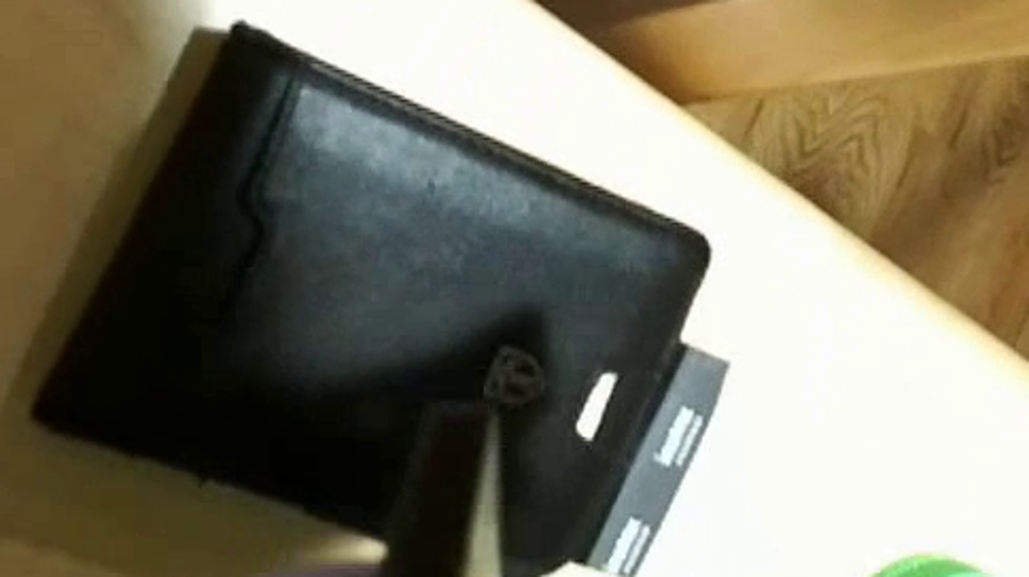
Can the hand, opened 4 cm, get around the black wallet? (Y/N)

N

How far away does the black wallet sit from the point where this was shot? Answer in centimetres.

31.5

